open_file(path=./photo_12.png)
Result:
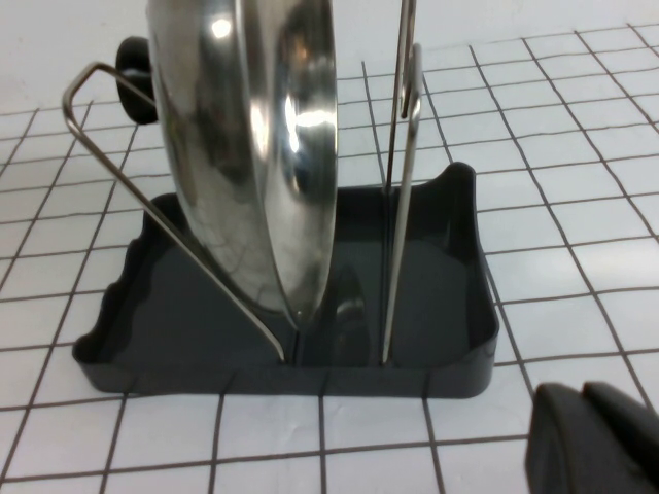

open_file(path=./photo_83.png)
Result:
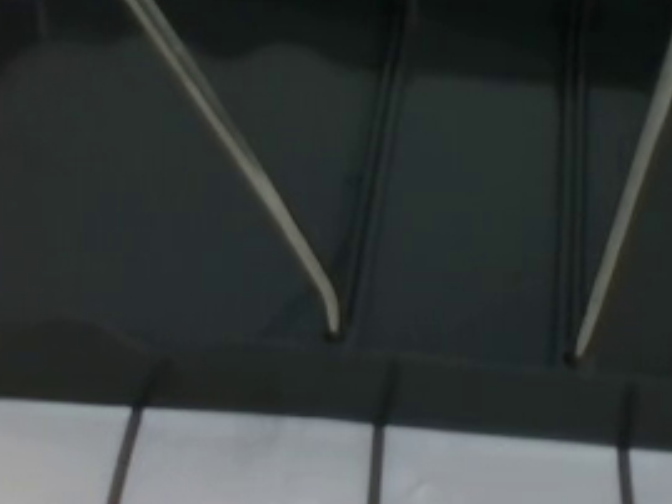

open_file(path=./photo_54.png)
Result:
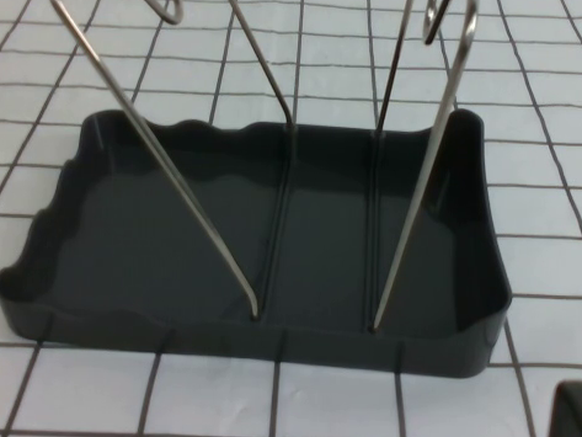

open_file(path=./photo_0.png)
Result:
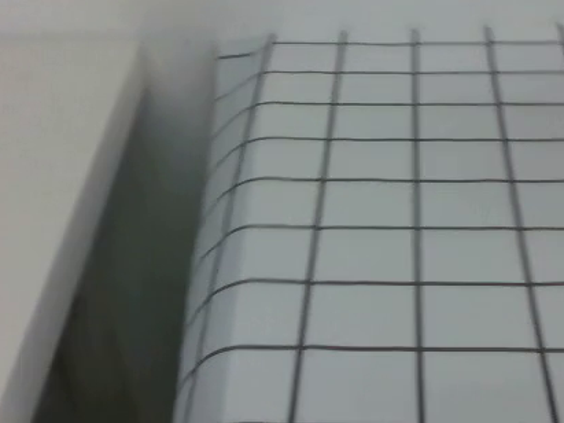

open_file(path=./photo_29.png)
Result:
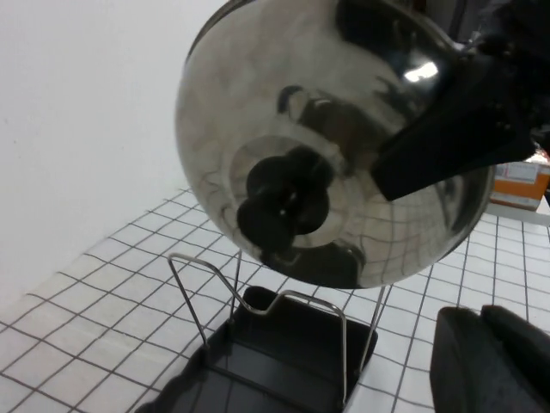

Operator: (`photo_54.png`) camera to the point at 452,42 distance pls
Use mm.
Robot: 518 mm.
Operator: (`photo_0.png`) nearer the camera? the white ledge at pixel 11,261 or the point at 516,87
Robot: The white ledge at pixel 11,261.
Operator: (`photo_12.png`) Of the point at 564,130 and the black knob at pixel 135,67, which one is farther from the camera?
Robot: The point at 564,130.
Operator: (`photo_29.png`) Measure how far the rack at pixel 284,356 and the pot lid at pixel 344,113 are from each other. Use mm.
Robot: 348 mm.
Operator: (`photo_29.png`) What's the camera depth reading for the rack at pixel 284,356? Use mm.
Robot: 533 mm.
